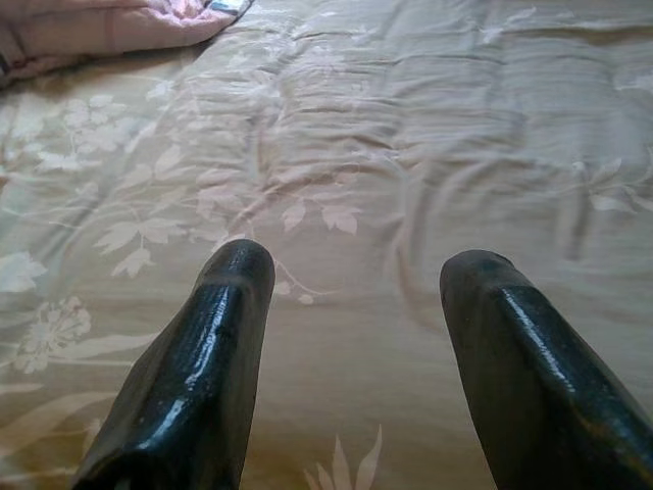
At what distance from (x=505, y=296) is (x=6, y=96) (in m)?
0.643

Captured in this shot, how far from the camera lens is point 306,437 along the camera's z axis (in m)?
0.253

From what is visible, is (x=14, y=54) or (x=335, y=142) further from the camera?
(x=14, y=54)

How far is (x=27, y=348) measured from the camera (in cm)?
29.0

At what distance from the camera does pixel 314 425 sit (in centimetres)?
25.5

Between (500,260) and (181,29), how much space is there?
62.1 cm

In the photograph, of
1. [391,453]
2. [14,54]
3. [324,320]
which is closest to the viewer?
[391,453]

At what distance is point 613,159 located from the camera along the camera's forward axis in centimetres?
39.4

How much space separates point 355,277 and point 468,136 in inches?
8.74

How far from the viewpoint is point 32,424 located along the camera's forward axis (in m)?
0.266

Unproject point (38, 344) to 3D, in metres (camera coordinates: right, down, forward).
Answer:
(-0.207, 0.071, 0.292)

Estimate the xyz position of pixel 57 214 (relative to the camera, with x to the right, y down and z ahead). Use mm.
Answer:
(-248, -29, 375)

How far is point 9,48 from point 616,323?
71.0 cm

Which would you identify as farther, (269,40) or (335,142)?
(269,40)

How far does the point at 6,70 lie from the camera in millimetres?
513

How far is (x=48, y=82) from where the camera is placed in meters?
0.532

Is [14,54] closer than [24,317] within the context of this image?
No

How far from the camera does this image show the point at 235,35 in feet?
2.028

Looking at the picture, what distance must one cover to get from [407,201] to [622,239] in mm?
178

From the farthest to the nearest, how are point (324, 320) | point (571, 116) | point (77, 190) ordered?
point (571, 116), point (77, 190), point (324, 320)

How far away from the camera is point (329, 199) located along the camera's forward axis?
1.234ft

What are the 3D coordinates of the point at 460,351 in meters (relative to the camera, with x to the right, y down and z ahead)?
(0.032, 0.025, 0.096)

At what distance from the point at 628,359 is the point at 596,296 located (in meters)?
0.049
